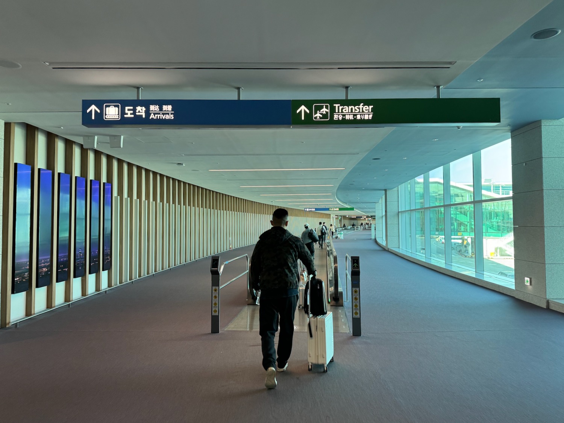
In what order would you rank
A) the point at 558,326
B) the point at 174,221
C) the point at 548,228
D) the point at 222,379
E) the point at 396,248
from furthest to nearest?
the point at 396,248
the point at 174,221
the point at 548,228
the point at 558,326
the point at 222,379

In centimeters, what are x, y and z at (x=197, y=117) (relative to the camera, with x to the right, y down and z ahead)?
(-97, -108, 439)

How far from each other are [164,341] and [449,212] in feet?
38.2

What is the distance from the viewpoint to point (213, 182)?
14977 mm

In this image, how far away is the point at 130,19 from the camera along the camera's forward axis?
3.10m

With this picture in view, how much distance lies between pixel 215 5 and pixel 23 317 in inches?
244

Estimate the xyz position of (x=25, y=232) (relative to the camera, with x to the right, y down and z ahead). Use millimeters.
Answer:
(-4253, 355, 6312)

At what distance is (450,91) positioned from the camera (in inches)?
204

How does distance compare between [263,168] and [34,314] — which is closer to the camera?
[34,314]

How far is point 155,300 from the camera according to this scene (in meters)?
8.04

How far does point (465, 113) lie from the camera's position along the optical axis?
175 inches

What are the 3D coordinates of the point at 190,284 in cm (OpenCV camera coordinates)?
(-240, 193, 1002)

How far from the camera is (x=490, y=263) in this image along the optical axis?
10.8 m

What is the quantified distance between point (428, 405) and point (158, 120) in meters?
3.93

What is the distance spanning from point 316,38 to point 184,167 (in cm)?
832

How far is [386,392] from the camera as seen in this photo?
3.49m

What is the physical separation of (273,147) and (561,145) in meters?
5.48

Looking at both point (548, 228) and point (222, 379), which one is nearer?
point (222, 379)

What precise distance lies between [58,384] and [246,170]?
8.75m

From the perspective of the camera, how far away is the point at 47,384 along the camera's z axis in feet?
12.4

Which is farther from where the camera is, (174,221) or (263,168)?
(174,221)

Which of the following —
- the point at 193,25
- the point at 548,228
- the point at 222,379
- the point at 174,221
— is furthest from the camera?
the point at 174,221

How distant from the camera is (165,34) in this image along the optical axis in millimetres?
3354
